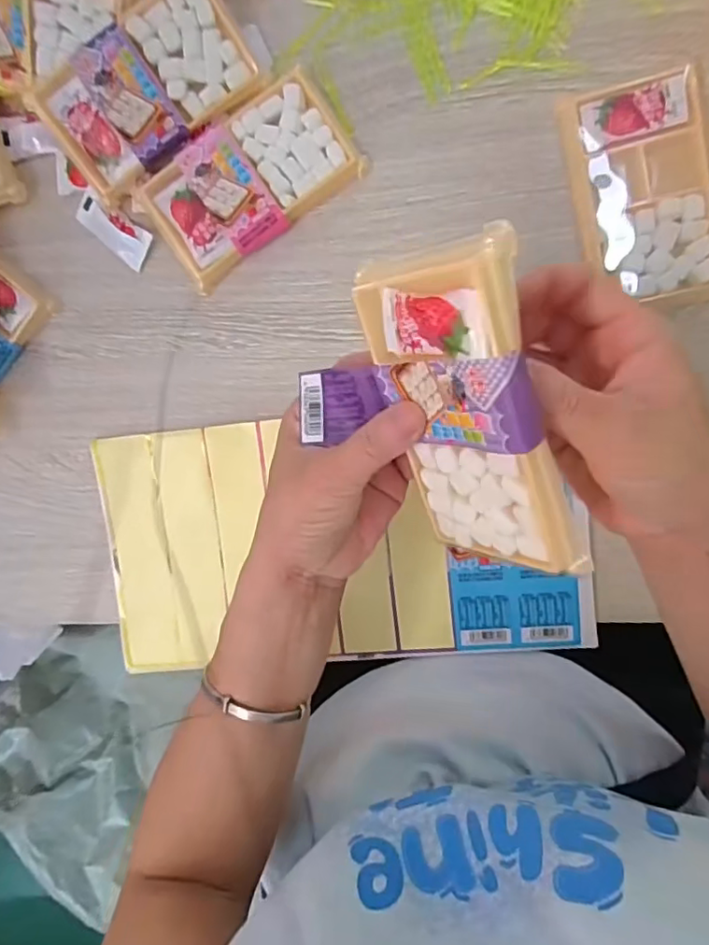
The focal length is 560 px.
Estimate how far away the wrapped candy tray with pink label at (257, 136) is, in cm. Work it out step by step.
Endpoints: (165, 241), (334, 111)
Physical size ≈ 13.7 cm
Size in pixels = √((334 - 165)² + (241 - 111)²) = 213 px
Depth = focal length · physical size / size in pixels = 560 · 13.7 / 213 = 36.0 cm
